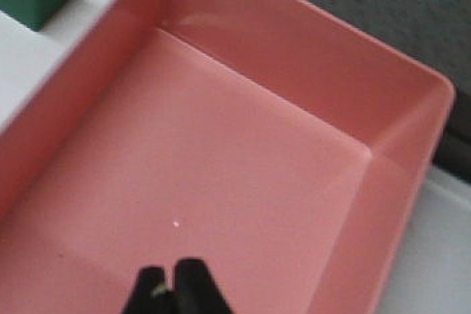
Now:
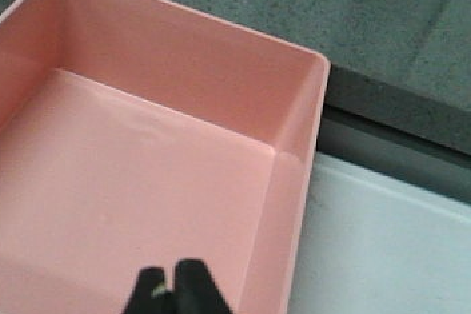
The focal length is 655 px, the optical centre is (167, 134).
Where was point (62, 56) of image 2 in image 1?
[165, 20]
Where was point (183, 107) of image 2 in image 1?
[283, 93]
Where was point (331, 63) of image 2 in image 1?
[457, 90]
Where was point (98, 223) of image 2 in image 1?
[173, 228]
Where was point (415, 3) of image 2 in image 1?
out of view
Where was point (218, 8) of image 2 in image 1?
out of view
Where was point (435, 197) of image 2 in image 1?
out of view
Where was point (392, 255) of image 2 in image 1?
out of view
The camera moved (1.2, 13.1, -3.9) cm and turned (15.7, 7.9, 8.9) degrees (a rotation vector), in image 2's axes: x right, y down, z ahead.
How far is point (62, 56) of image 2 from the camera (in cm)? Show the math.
Same point in image 1: (165, 20)
Lens distortion: small
Corrected for the turn = (165, 20) rotated by (-15.7, -7.9, -8.9) degrees = (71, 209)
Parallax in y = 209 - 56 = 153 px
Pixels from centre = 209 - 134 = 75 px
Depth = (focal length · move down - pixels from centre · move ahead) / parallax = (655 · 13.1 - 75 · (-3.9)) / 153 = (8580.5 - (-292.5)) / 153 = 8873 / 153 = 58.0 cm
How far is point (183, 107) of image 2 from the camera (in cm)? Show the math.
Same point in image 1: (283, 93)
Lens distortion: small
Corrected for the turn = (283, 93) rotated by (-15.7, -7.9, -8.9) degrees = (199, 263)
Parallax in y = 263 - 107 = 156 px
Pixels from centre = 263 - 134 = 129 px
Depth = (focal length · move down - pixels from centre · move ahead) / parallax = (655 · 13.1 - 129 · (-3.9)) / 156 = (8580.5 - (-503.1)) / 156 = 9083.6 / 156 = 58.2 cm
